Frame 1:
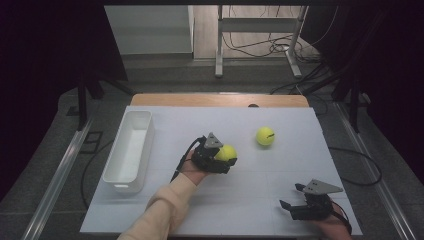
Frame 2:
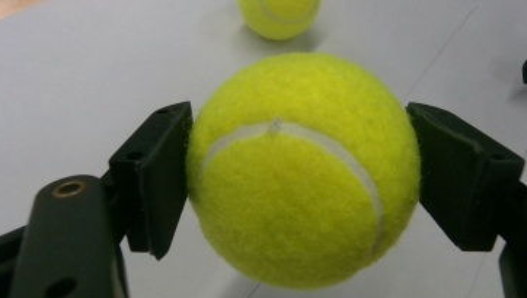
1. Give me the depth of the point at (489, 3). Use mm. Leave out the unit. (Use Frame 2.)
326
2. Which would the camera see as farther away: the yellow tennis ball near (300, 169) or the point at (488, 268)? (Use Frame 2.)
point at (488, 268)
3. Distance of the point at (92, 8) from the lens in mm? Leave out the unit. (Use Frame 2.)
290
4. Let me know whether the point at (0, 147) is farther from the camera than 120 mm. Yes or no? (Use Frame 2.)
yes
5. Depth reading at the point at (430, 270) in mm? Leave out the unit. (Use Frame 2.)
172
